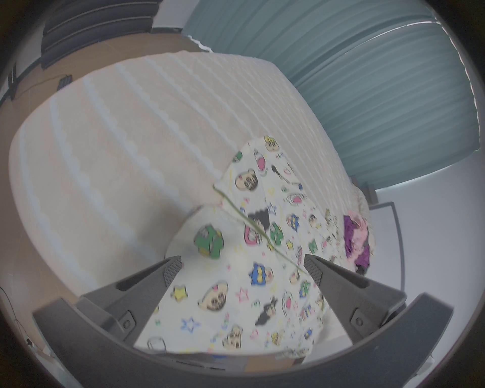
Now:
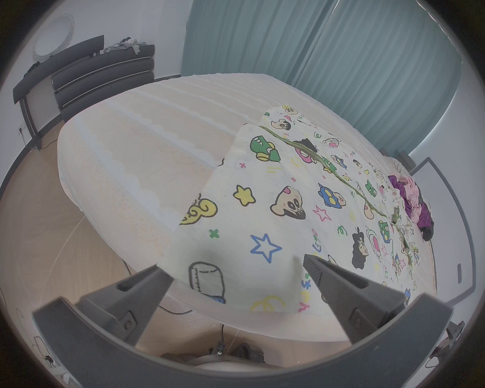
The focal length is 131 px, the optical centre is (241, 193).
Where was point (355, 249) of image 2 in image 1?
[262, 315]
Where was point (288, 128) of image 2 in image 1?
[253, 187]
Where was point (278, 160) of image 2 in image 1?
[219, 252]
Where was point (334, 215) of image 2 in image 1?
[254, 293]
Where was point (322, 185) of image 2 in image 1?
[257, 263]
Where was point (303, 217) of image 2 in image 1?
[222, 307]
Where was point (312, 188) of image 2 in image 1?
[244, 271]
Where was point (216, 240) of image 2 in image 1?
[159, 323]
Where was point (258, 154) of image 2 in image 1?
[199, 249]
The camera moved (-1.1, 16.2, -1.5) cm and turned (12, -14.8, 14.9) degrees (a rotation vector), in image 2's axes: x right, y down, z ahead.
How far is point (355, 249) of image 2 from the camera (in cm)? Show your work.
Match in image 1: (262, 315)
Lens distortion: too large to triangulate
Depth by eye ≈ 13.1 cm
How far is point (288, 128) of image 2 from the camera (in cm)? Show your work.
Match in image 1: (253, 187)
Lens distortion: too large to triangulate
Depth by eye ≈ 25.0 cm
